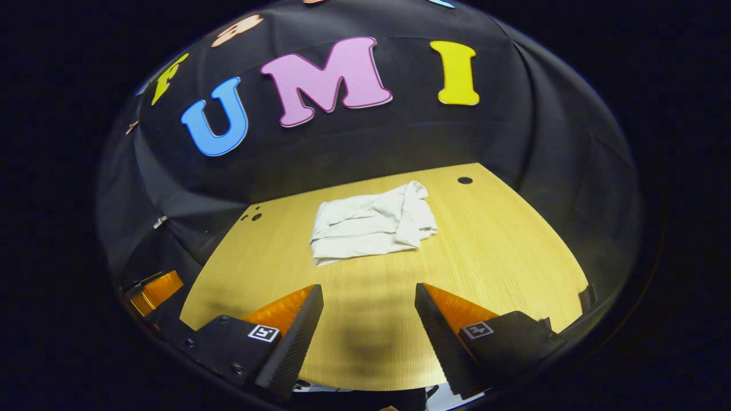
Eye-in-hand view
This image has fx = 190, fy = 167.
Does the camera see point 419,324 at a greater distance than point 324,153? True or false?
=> False
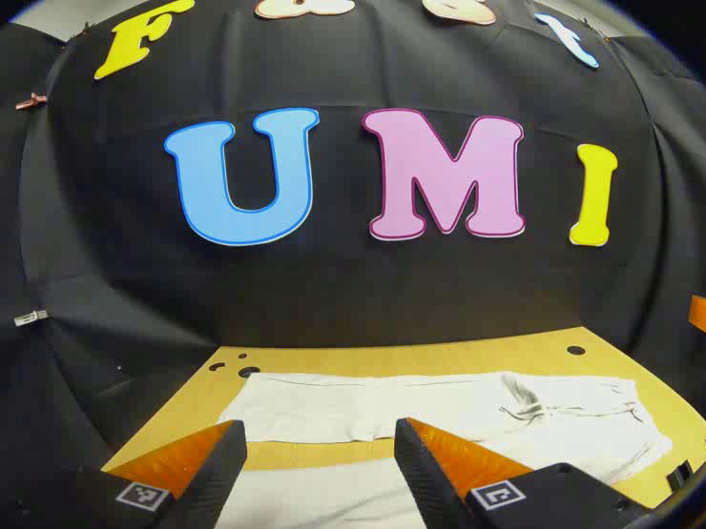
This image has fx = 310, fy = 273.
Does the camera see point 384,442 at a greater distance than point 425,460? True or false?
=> True
